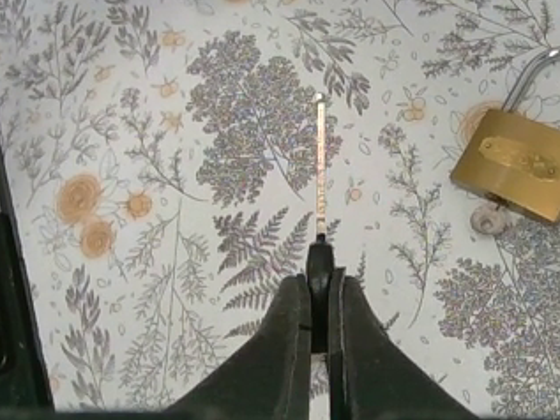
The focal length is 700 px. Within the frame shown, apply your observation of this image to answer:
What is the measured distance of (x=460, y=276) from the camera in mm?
390

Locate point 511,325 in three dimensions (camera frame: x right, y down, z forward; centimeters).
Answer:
(12.6, 6.3, 36.9)

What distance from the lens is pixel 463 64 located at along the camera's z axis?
1.436 feet

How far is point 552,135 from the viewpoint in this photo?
379mm

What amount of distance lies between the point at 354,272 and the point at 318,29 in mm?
184

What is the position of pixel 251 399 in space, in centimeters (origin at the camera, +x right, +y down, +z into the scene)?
(-0.3, 2.3, 8.3)

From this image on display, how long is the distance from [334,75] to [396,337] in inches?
7.36

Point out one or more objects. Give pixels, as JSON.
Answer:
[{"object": "thin key", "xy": [322, 168]}]

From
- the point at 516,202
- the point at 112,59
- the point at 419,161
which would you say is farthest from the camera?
the point at 112,59

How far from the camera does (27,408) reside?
477mm

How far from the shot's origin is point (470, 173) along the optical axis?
39.4 centimetres

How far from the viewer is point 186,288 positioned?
46.0 centimetres

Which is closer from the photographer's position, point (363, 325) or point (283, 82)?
point (363, 325)

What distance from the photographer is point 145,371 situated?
0.450 meters

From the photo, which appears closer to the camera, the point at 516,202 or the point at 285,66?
the point at 516,202

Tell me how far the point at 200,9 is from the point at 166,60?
0.160 ft

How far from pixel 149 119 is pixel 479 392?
30.8 cm

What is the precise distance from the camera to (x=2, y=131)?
58.5 cm
